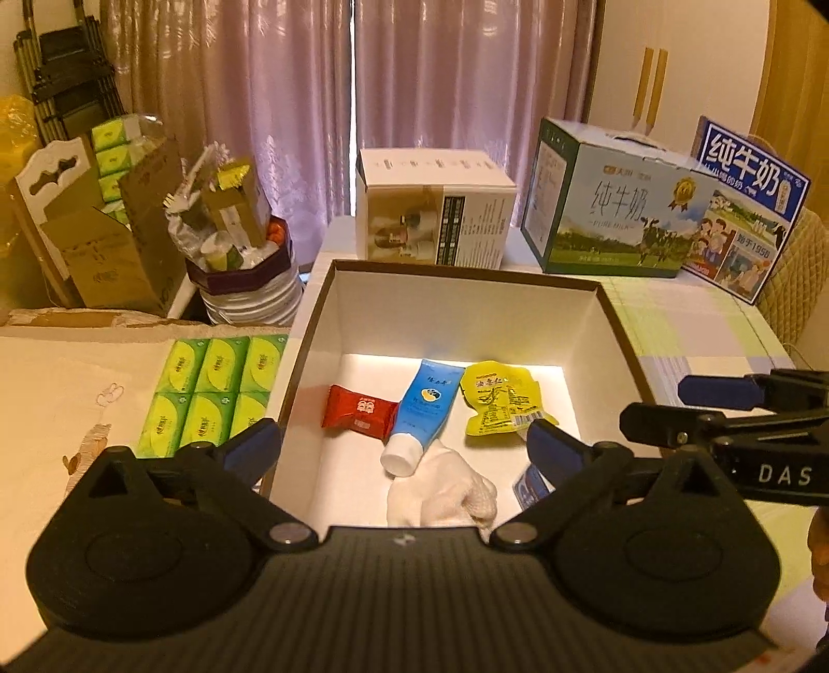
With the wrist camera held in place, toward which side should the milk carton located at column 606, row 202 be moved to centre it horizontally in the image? Left.
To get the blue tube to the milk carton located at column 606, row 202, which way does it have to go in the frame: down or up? Up.
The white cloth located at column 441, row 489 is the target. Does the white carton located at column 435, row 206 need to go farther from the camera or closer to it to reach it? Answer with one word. Closer.
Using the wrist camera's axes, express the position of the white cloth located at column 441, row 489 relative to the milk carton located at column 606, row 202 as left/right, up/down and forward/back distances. 24 cm left, 28 cm down, 20 cm back.
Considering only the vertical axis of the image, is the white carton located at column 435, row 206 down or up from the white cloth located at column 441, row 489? Up.
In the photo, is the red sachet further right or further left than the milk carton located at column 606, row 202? Left.
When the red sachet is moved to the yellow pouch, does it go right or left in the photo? Right.
